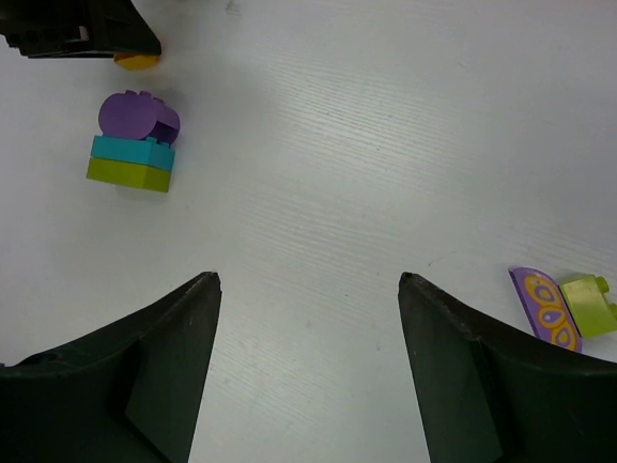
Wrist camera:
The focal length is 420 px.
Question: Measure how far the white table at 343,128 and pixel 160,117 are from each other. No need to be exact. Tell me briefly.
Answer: They're about 0.15 meters apart.

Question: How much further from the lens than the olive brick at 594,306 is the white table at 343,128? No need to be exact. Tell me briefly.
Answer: Estimated 0.09 meters.

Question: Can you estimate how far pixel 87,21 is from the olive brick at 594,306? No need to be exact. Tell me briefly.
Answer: The distance is about 0.37 meters.

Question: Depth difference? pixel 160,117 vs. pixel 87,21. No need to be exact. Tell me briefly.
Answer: By about 0.06 meters.

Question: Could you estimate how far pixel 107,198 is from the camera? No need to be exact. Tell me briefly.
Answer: It's roughly 0.39 meters from the lens.

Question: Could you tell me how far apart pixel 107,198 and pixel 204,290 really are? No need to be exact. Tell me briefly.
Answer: roughly 0.31 meters

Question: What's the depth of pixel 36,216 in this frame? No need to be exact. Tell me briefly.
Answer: I'd estimate 0.42 meters.

